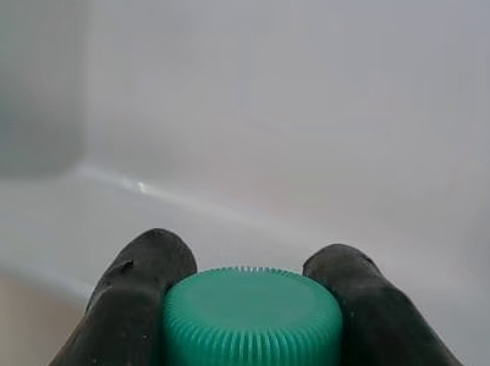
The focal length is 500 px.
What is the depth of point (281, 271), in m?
0.087
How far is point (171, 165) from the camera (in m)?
0.194
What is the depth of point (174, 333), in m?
0.072
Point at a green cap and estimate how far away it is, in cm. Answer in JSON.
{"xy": [253, 333], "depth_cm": 6.9}
